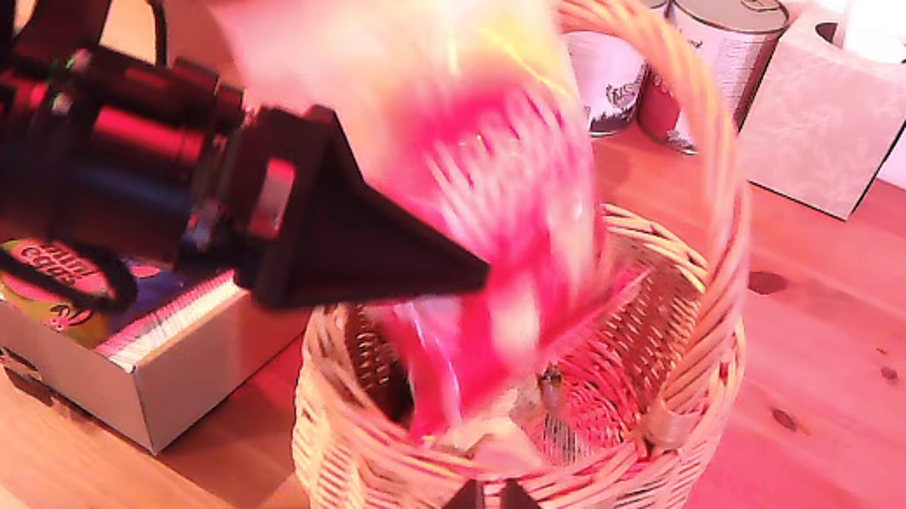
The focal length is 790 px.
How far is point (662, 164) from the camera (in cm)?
69.7
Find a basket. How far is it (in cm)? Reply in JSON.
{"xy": [368, 473], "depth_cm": 31.7}
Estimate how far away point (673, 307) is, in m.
0.434
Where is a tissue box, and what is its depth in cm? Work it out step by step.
Position in the image: (833, 108)
Edge pixels: (794, 198), (854, 55)
Apparent span = √((854 − 794)² + (198 − 55)²) = 155 px
Real span ≈ 12.1 cm
Distance = focal length × real span / apparent span = 790 × 12.1 / 155 = 61.7 cm
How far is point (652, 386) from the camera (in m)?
0.470
